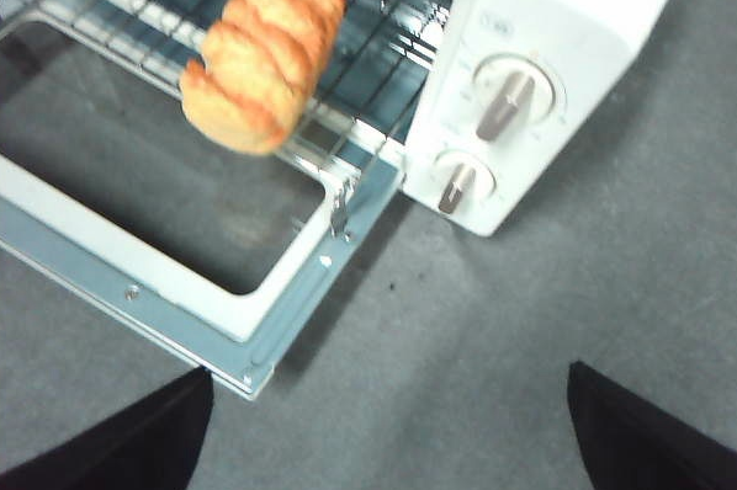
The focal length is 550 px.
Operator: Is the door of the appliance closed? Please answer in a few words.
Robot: No, it is open.
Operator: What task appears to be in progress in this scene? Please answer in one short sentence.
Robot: A piece of bread is apparently being placed into or removed from a toaster oven.
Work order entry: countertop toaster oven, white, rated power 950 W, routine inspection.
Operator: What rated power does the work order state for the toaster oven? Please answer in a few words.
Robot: 950 W
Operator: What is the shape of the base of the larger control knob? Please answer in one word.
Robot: Round
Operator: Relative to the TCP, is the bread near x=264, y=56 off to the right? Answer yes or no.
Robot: No.
